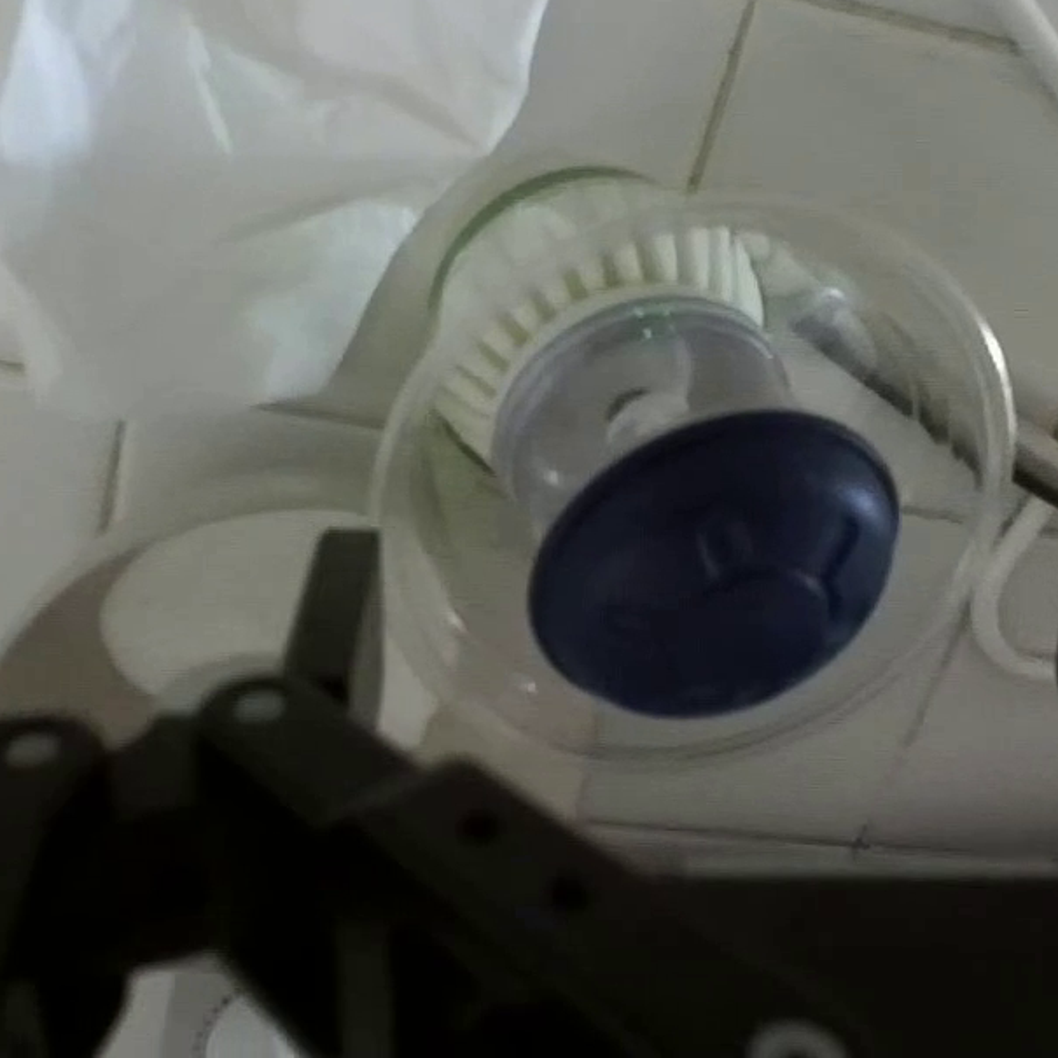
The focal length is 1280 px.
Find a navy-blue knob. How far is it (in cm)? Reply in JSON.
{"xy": [719, 548], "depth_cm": 18.3}
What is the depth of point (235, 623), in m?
0.289
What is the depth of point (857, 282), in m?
0.294
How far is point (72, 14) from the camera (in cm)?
21.2
